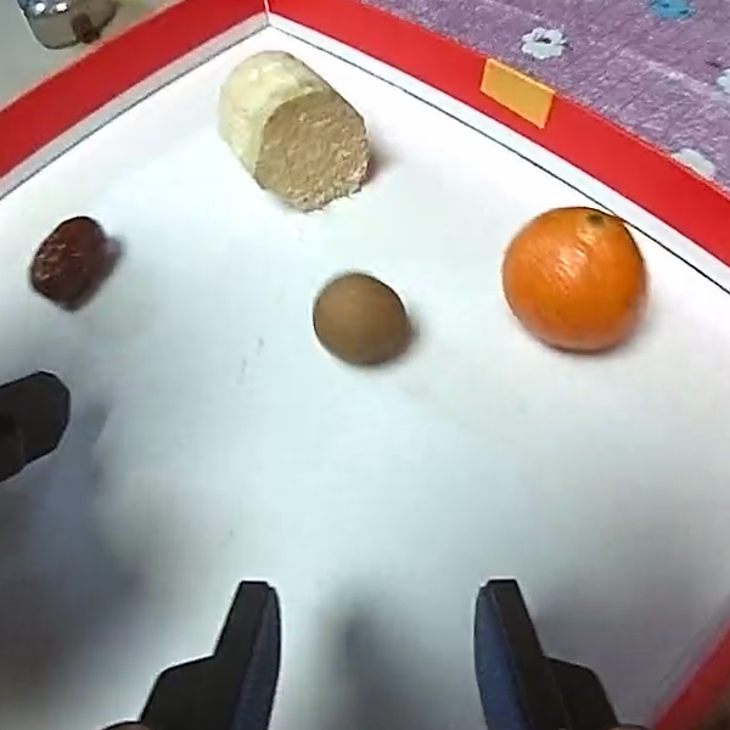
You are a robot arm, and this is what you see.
Operator: in the frame, does the small brown round fruit at (x=360, y=319) sit left or right of the dark red date?
Options: left | right
Robot: right
Operator: Is the width of the small brown round fruit at (x=360, y=319) under 2 inches?
Options: Yes | No
Robot: Yes
